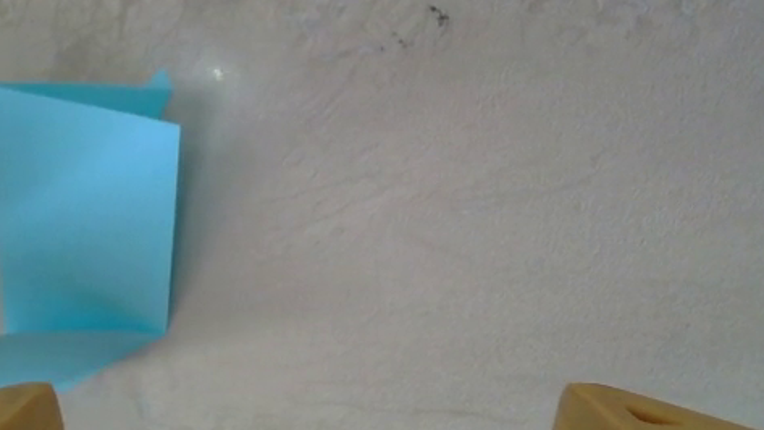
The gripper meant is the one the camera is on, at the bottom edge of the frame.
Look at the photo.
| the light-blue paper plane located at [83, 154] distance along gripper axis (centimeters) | 18.2 |
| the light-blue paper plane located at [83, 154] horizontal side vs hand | left |
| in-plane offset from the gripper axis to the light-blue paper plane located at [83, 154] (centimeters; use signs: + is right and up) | -9.9, -4.0 |
